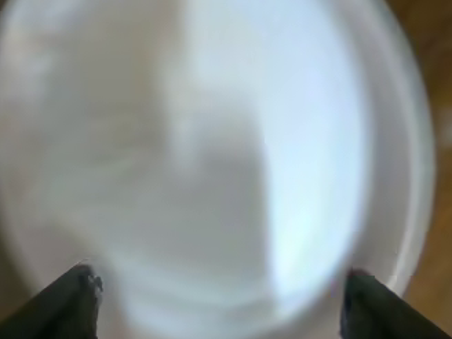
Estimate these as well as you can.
remaining end effector advance to the plate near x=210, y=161 (cm): 8.3
end effector lateral offset to the plate (cm; positive means right): -0.3
